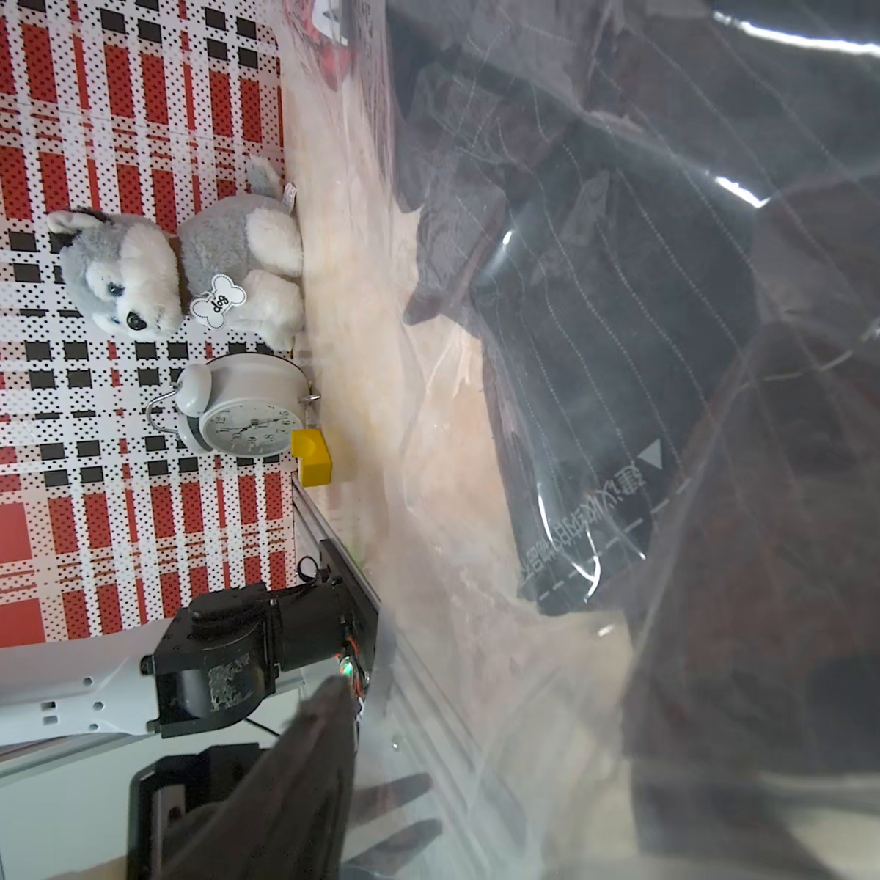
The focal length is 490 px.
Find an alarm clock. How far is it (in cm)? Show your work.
Pixel: (244, 395)
Edges: (227, 454), (236, 353)
Apparent span = √((236 − 227)² + (454 − 353)²) = 101 px
Actual span ≈ 10.3 cm
Depth = focal length × actual span ÷ apparent span = 490 × 10.3 ÷ 101 = 50.0 cm
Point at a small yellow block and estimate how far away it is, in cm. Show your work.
Pixel: (308, 441)
Edges: (304, 430), (320, 484)
Apparent span = √((320 − 304)² + (484 − 430)²) = 56 px
Actual span ≈ 5.9 cm
Depth = focal length × actual span ÷ apparent span = 490 × 5.9 ÷ 56 = 51.6 cm
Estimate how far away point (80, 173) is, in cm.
55.0
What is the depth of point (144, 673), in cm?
37.3
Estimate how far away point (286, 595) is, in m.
0.437
